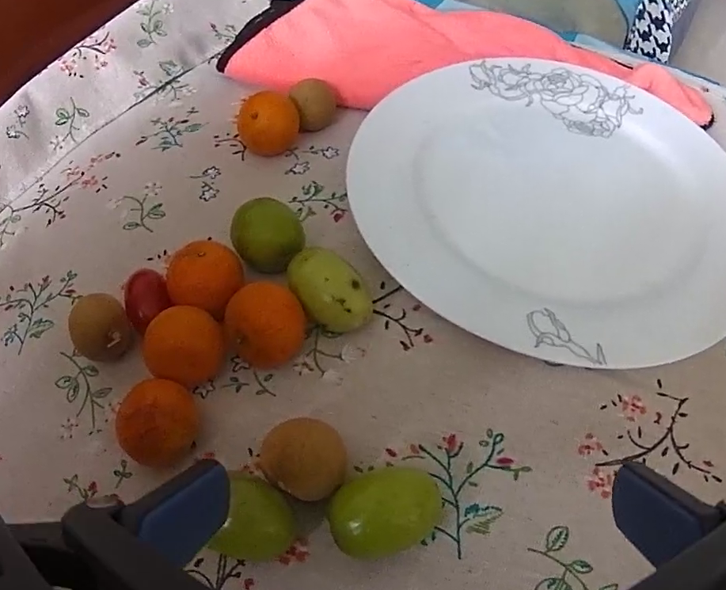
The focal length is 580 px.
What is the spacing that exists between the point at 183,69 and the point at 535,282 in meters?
0.280

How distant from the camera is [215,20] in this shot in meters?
0.399

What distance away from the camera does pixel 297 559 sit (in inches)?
7.09

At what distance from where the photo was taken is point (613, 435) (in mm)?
197

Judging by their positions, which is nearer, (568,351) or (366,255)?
(568,351)

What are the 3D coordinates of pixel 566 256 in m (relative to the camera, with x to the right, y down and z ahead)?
(0.088, -0.018, 0.246)

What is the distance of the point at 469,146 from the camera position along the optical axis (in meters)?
0.289

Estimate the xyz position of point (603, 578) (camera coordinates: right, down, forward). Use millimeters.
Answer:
(79, 94, 168)

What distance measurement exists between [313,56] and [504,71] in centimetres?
11.0

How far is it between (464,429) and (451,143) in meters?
0.151

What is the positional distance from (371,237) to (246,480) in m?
0.111

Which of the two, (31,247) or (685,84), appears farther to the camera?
(685,84)

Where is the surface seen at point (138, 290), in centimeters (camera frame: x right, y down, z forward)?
(-9.3, -0.3, 23.2)

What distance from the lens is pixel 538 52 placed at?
1.074 feet

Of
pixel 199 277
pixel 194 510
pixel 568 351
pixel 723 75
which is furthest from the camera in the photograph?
pixel 723 75

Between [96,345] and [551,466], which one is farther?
[96,345]

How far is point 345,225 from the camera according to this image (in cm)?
26.7

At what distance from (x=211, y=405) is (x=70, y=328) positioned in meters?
0.067

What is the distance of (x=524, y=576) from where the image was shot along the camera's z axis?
0.560 ft

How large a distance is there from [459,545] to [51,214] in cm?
26.5

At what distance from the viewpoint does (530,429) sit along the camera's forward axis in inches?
7.95

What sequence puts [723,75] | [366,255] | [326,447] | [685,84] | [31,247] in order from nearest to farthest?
[326,447] < [366,255] < [31,247] < [685,84] < [723,75]

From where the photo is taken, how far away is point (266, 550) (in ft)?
0.560
